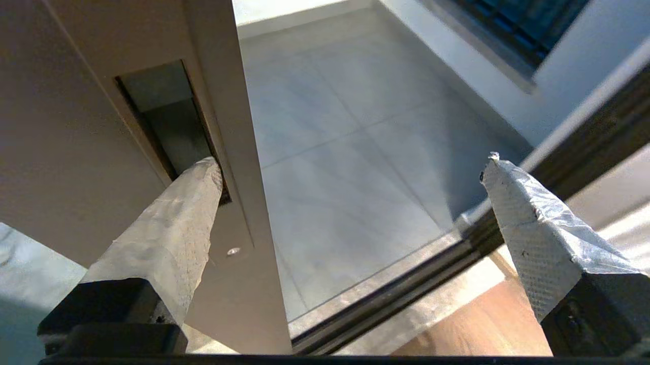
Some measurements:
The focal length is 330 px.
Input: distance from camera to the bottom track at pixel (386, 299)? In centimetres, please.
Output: Around 107.7cm
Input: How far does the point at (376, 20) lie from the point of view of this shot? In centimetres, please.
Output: Around 182.5cm
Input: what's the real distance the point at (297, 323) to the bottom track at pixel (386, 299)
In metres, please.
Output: Around 0.298m
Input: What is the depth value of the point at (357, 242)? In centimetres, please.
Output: Around 120.8cm
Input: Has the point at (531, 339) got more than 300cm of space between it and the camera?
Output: No
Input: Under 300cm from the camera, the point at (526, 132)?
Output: Yes
